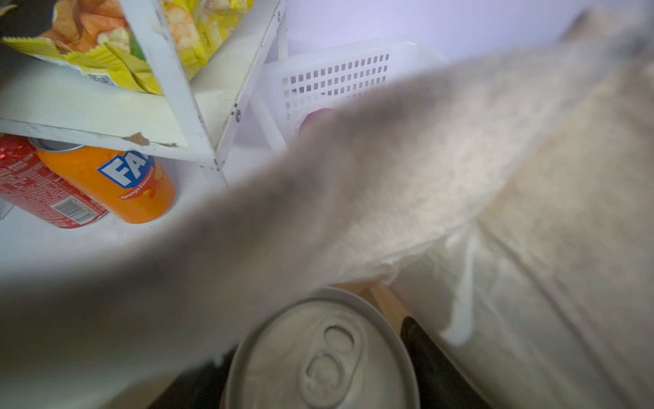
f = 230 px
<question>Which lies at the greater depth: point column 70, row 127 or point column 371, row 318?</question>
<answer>Point column 70, row 127</answer>
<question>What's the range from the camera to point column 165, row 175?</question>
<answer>0.260 m</answer>
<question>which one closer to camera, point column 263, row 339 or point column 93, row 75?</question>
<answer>Point column 263, row 339</answer>
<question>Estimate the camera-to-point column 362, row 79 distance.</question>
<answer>0.332 m</answer>
